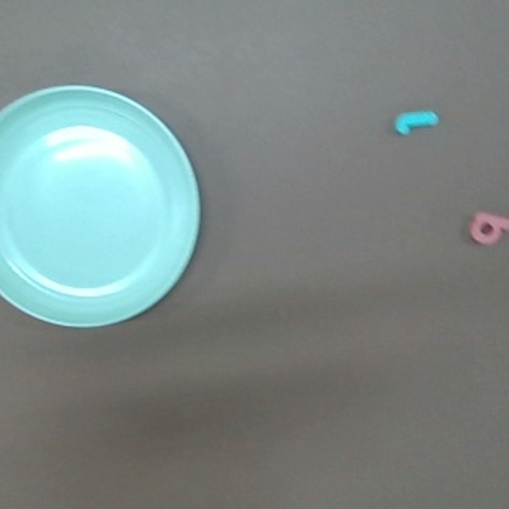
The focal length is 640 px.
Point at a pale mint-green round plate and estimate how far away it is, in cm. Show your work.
Location: (79, 190)
Opposite edges: (78, 86), (78, 325)
Span in the image = 325 - 86 = 239 px
Physical span ≈ 19.7 cm
Distance = focal length * physical span / span in the image = 640 * 19.7 / 239 = 52.8 cm
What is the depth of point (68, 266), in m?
0.556
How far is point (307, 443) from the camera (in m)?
0.591
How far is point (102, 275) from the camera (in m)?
0.557
